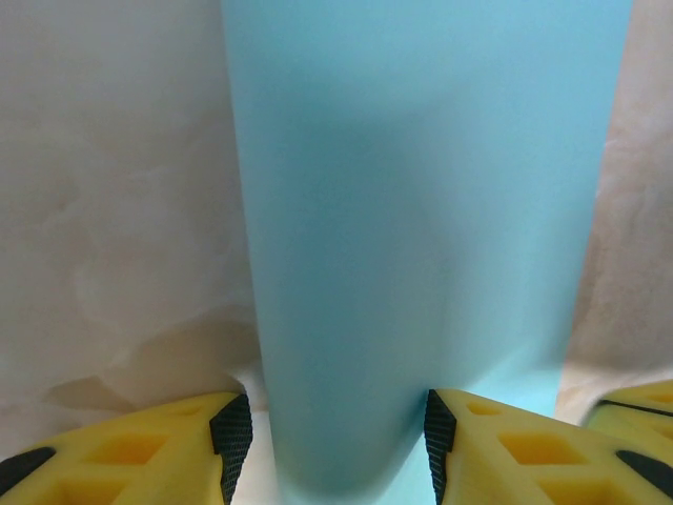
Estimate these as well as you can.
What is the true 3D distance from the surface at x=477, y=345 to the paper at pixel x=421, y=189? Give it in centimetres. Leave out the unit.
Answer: 5
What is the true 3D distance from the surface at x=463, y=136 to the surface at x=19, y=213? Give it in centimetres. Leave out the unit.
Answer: 8
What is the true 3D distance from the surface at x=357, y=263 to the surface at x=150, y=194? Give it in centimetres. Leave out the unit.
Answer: 4
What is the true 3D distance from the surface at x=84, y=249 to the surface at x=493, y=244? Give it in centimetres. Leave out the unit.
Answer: 8
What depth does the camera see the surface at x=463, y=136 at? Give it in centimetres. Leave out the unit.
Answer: 9
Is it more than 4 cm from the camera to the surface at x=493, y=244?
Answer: yes
